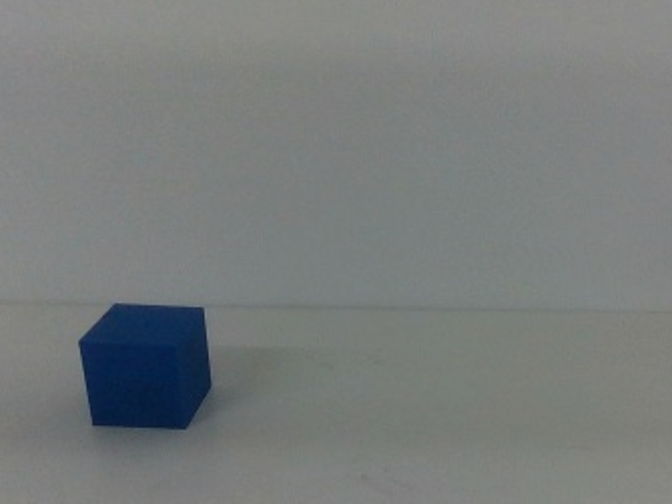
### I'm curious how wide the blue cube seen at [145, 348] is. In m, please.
0.071 m

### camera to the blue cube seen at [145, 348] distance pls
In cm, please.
47.6 cm

